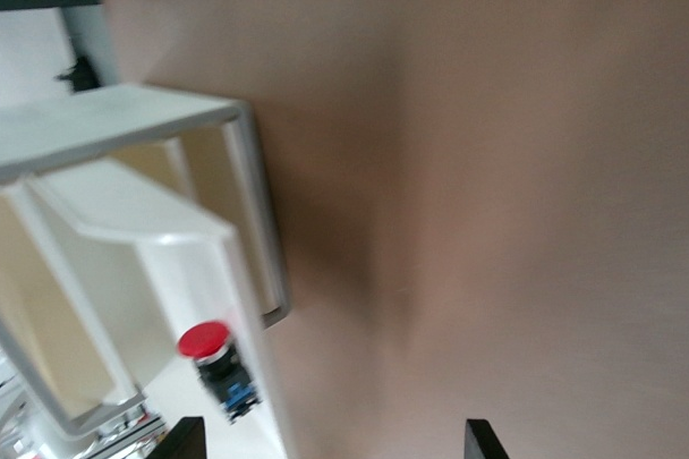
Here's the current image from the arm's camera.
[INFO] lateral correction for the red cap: left by 113 mm
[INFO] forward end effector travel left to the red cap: 176 mm
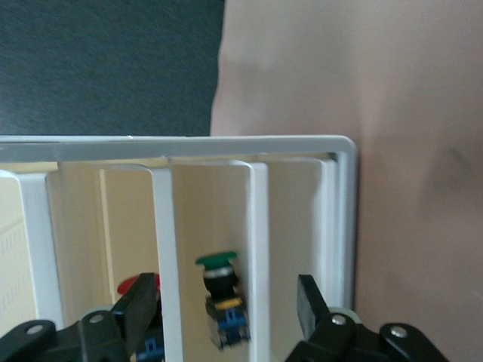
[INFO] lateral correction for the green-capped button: left by 14 mm
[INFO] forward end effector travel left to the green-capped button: 101 mm
